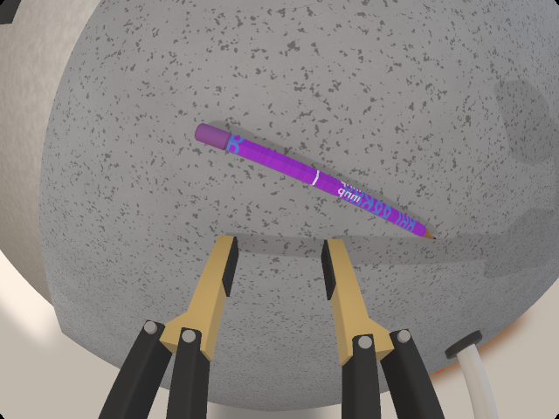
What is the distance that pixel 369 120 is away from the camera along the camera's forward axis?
0.075 m

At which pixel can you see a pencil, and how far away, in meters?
(307, 175), 0.082 meters

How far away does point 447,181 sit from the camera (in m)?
0.088

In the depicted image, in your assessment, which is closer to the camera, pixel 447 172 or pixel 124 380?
pixel 124 380

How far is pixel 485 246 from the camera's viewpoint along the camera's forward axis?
0.116 m

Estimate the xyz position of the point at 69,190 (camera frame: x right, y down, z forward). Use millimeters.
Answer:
(-136, -12, 92)

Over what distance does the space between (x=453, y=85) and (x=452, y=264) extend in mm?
128

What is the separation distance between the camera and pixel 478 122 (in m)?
0.070

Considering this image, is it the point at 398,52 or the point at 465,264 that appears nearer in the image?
the point at 398,52

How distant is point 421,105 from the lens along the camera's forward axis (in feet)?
0.229

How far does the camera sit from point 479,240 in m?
0.112

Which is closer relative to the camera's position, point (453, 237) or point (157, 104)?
point (157, 104)

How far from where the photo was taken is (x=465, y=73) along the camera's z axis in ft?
0.190

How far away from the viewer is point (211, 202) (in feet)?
0.317

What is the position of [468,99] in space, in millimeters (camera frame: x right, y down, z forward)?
(90, -53, 64)

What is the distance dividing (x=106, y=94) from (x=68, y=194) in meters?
0.079

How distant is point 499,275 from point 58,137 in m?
0.402

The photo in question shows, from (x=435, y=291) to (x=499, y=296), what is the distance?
7.76 inches
